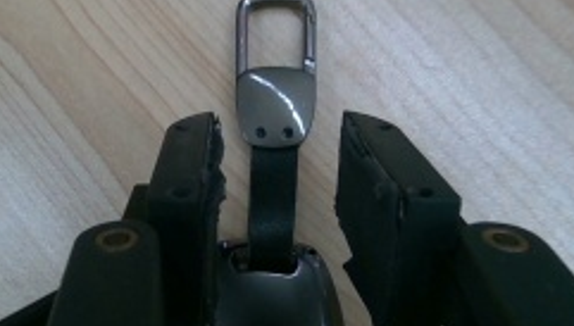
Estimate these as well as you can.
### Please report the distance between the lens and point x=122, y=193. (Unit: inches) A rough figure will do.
5

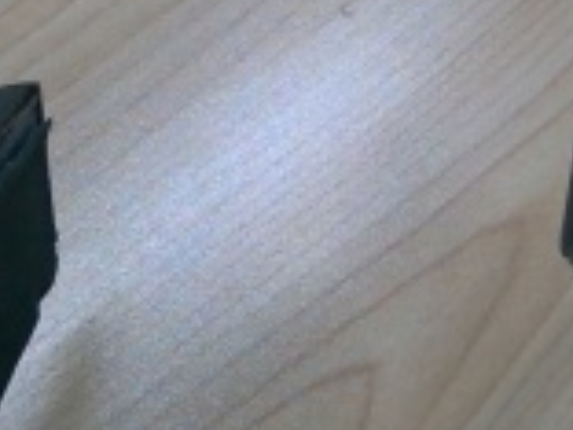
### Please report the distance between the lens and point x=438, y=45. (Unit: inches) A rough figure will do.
6

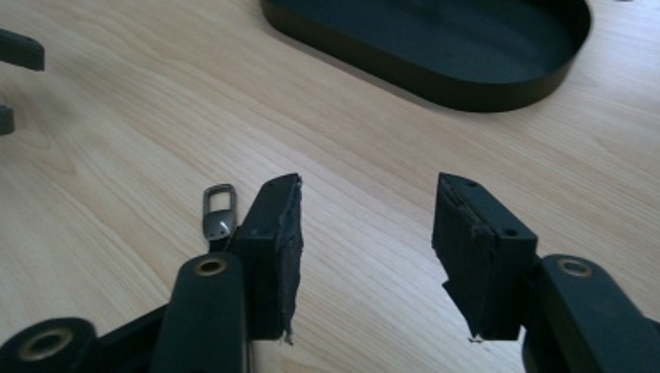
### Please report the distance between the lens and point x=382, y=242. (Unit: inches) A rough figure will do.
9

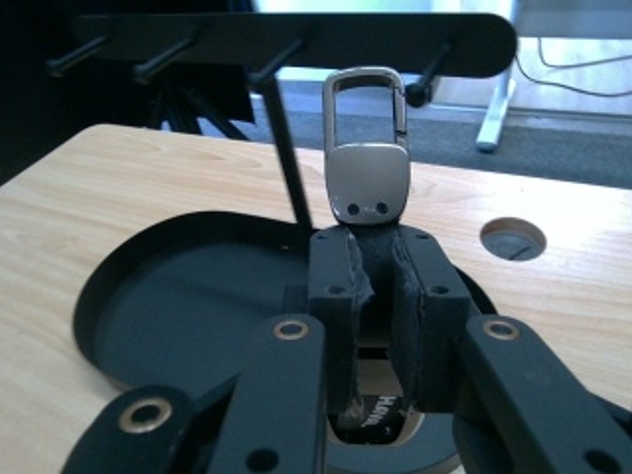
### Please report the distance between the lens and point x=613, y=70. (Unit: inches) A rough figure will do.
70

